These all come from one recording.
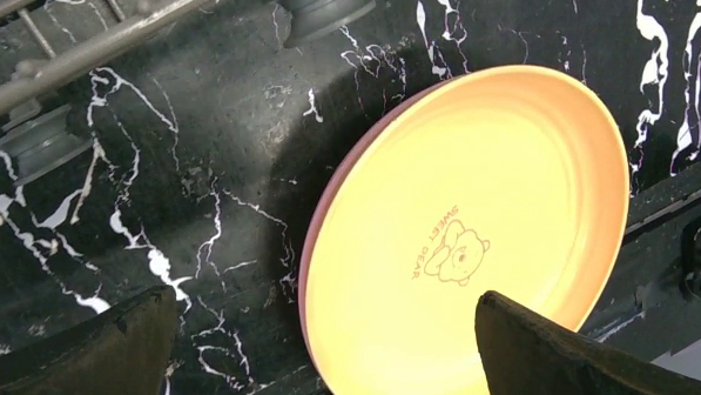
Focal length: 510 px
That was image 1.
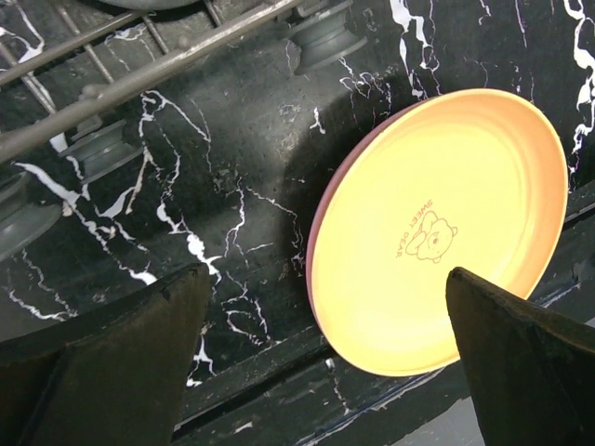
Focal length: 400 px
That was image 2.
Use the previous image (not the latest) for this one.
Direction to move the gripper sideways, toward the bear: right.
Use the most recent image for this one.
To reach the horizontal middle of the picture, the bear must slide left.
